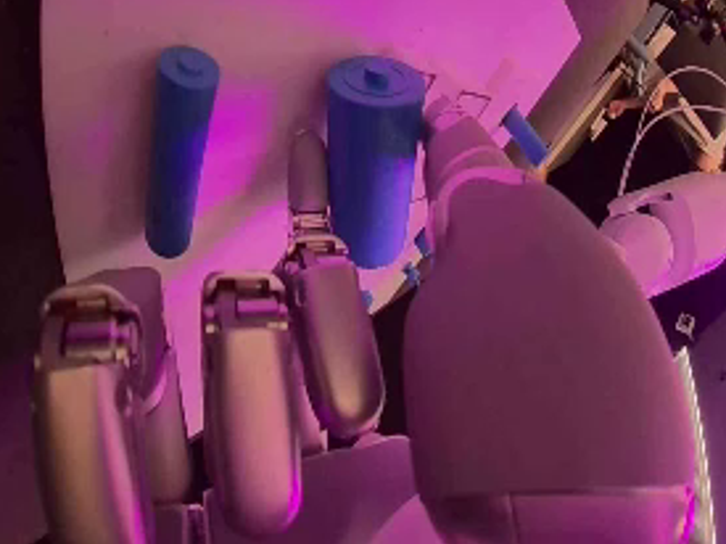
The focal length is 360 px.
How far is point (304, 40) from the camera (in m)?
0.100
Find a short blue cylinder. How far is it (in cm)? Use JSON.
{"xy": [183, 77], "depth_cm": 6.5}
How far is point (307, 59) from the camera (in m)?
0.106
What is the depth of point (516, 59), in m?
0.226
